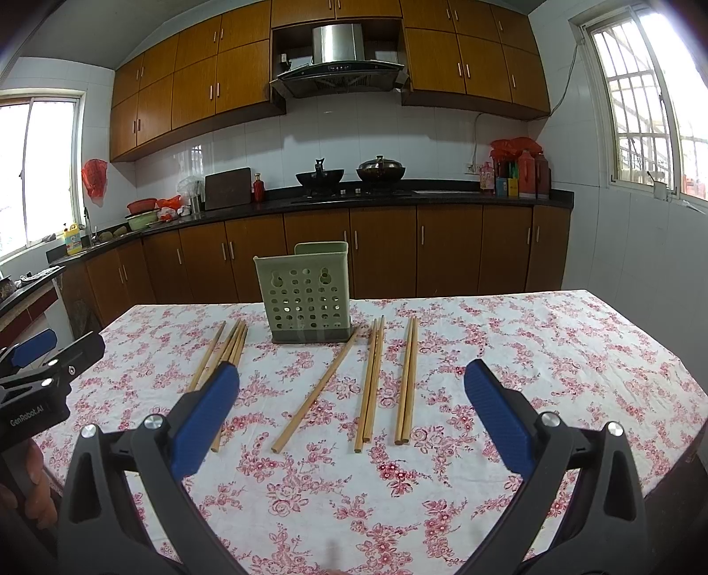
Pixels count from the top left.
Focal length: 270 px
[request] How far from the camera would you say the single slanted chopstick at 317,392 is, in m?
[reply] That's 0.314 m.
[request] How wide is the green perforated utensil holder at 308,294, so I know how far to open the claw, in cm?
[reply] I'd say 13.1 cm.
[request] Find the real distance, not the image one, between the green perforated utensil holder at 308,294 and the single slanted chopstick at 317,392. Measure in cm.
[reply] About 14.3 cm, straight-line.
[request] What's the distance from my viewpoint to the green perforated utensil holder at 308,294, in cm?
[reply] Looks like 39.2 cm.
